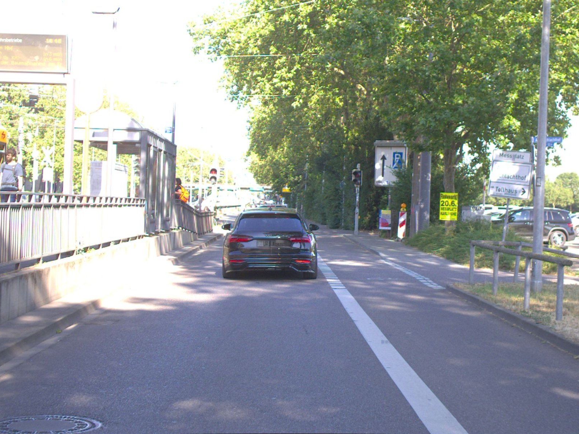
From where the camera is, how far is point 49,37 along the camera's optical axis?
63.2 feet

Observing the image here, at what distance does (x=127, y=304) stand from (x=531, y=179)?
1796cm

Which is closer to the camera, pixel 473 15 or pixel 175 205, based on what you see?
pixel 175 205

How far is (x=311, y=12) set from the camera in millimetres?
49160

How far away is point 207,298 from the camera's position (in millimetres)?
18862

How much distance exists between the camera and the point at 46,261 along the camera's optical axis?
648 inches

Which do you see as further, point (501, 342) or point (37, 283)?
point (37, 283)

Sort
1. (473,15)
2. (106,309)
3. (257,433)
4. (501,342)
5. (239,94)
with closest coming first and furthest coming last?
(257,433) → (501,342) → (106,309) → (473,15) → (239,94)

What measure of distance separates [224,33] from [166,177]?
2693 cm

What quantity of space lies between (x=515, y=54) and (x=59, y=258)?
71.8 ft

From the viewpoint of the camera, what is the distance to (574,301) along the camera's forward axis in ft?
58.6

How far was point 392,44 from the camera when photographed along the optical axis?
37.6m

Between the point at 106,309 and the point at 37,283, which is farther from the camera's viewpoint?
the point at 106,309

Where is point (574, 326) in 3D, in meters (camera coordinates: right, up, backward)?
(3.31, -1.27, -14.46)

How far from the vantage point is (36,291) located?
49.1 ft

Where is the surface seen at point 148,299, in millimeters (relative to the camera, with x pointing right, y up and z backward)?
(-2117, -1237, -18682)

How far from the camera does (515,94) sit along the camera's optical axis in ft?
117

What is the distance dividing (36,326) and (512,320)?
6.20 meters

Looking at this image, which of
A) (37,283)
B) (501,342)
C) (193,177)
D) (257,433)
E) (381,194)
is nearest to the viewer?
(257,433)

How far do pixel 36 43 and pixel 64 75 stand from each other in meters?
0.64

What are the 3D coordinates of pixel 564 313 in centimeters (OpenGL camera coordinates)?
(357, -125, -1613)

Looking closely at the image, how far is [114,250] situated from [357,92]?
41.2 meters

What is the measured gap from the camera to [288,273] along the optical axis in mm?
25696
